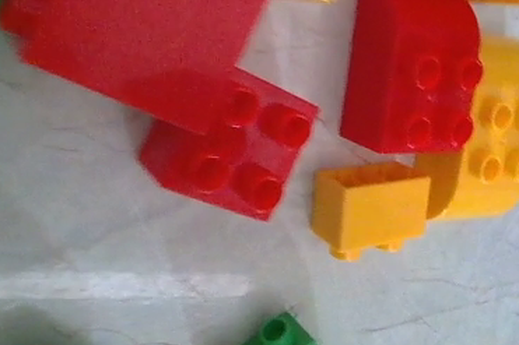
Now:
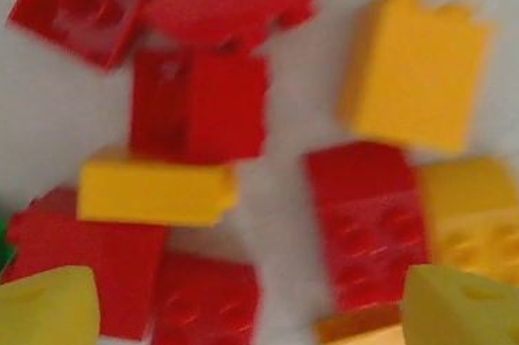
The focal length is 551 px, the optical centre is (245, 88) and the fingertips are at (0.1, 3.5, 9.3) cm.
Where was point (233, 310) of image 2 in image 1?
[299, 120]
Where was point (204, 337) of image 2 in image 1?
[256, 149]
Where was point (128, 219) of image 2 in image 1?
out of view
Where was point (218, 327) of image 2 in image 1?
[277, 138]
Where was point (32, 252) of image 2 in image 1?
out of view
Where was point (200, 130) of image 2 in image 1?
out of view
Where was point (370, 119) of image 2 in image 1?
out of view
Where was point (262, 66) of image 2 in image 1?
out of view
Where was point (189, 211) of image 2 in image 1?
out of view
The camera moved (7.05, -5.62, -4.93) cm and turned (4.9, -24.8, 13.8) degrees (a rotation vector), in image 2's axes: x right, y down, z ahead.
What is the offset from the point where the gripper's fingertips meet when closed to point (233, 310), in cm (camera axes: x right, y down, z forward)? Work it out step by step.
Match in image 1: (299, 120)
Lens distortion: small
With the camera's turn undone = (299, 120) rotated by (-4.9, 24.8, -13.8) degrees = (581, 128)
Parallax in x = 581 − 233 = 348 px
Pixels from centre = 581 − 245 = 336 px
Depth = (focal length × move right − pixels from centre × move ahead) ÷ parallax = (551 × 7.05 − 336 × (-4.93)) ÷ 348 = (3884.55 − (-1656.48)) ÷ 348 = 5541.03 ÷ 348 = 15.9 cm
Right of the camera = (x − centre x) × depth ÷ focal length = (233 − 245) × 15.9 ÷ 551 = -0.3 cm
Down from the camera = (y − centre y) × depth ÷ focal length = (310 − 88) × 15.9 ÷ 551 = 6.4 cm
From the fingertips = (right, down, depth) − fingertips = (-0.3, 6.4, 15.9) − (0.1, 3.5, 9.3) = (-0.4, 2.9, 6.6) cm
Would closing now pinch that exact spot? no
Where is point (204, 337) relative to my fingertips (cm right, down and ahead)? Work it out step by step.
Match in image 1: (256, 149)
Lens distortion: small
With the camera's turn undone = (256, 149) rotated by (-4.9, 24.8, -13.8) degrees = (536, 171)
Parallax in x = 536 − 204 = 332 px
Pixels from centre = 536 − 245 = 291 px
Depth = (focal length × move right − pixels from centre × move ahead) ÷ parallax = (551 × 7.05 − 291 × (-4.93)) ÷ 332 = (3884.55 − (-1434.63)) ÷ 332 = 5319.18 ÷ 332 = 16.0 cm
Right of the camera = (x − centre x) × depth ÷ focal length = (204 − 245) × 16.0 ÷ 551 = -1.2 cm
Down from the camera = (y − centre y) × depth ÷ focal length = (337 − 88) × 16.0 ÷ 551 = 7.2 cm
From the fingertips = (right, down, depth) − fingertips = (-1.2, 7.2, 16.0) − (0.1, 3.5, 9.3) = (-1.3, 3.7, 6.7) cm
Would closing now pinch that exact spot? no
